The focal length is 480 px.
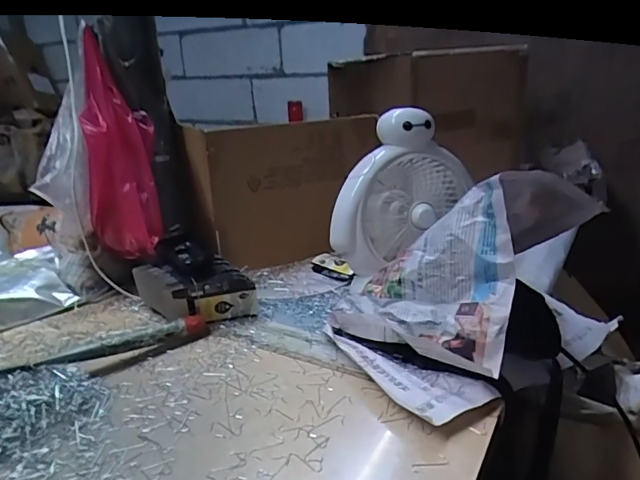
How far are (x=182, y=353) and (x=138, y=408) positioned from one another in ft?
0.360

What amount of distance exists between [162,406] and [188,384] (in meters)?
0.043

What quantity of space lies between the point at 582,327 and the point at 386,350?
28.9 centimetres

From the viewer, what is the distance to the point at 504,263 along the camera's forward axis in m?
0.518

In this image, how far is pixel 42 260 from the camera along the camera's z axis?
0.801m

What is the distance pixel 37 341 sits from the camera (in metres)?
0.671

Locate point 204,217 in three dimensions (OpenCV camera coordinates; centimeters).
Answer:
(-20.1, -4.0, 83.5)

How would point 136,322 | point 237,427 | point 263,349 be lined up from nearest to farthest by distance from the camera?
point 237,427, point 263,349, point 136,322

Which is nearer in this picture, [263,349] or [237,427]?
[237,427]

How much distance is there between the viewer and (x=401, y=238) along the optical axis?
2.553ft

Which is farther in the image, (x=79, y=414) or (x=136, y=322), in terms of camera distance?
(x=136, y=322)

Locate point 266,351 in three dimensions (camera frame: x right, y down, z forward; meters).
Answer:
(-0.069, 0.144, 0.623)

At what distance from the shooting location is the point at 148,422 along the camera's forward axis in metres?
0.507

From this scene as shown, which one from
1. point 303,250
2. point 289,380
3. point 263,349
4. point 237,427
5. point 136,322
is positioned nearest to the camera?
point 237,427

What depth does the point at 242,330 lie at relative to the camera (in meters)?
0.673

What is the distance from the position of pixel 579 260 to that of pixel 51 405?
1.501 m

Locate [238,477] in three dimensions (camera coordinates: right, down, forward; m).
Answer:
(-0.073, 0.213, 0.433)

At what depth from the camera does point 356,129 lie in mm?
898

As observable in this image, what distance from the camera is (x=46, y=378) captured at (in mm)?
525

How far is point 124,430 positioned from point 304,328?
26.7cm

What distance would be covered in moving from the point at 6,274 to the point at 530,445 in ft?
2.741

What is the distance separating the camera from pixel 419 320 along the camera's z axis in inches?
22.42

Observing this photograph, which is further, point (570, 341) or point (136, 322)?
point (136, 322)
